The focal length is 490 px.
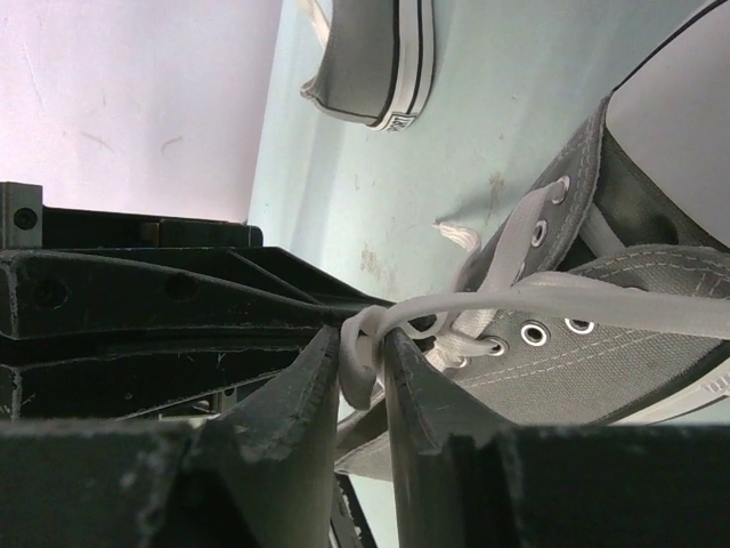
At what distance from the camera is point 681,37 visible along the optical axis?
12.5 centimetres

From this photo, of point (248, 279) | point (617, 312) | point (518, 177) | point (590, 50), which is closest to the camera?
point (617, 312)

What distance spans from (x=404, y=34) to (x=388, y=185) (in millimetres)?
100

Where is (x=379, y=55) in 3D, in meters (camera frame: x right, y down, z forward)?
(0.008, -0.128, 0.288)

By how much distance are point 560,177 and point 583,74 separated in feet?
0.248

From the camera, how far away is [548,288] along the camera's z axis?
133mm

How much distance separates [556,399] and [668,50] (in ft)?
0.344

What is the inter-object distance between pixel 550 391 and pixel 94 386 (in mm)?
136

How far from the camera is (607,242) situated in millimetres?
140

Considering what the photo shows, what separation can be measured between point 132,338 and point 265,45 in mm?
623

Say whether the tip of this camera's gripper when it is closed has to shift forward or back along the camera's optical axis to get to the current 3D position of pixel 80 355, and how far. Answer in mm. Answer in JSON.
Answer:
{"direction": "back", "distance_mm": 18}

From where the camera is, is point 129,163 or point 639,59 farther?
point 129,163

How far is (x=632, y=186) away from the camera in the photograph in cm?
13.4

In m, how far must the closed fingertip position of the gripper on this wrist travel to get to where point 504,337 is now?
0.046

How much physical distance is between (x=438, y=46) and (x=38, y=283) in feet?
0.850

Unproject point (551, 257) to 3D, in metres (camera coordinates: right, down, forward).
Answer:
(0.057, -0.005, 0.150)

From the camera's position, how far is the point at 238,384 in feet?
0.496

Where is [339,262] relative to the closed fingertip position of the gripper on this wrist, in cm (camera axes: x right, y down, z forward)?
(-2.1, -2.8, 28.1)

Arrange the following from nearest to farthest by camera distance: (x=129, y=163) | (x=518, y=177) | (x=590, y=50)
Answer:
(x=590, y=50) → (x=518, y=177) → (x=129, y=163)

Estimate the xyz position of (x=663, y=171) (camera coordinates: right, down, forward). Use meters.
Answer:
(0.078, -0.027, 0.127)

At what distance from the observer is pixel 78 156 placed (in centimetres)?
65.9

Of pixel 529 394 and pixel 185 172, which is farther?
pixel 185 172

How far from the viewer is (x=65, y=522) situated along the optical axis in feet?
0.098

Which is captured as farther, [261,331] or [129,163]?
[129,163]

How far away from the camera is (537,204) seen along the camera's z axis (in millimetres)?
157

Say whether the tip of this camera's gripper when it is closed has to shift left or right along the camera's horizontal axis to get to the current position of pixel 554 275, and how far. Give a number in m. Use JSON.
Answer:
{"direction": "right", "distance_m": 0.055}

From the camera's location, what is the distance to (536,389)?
16.0cm
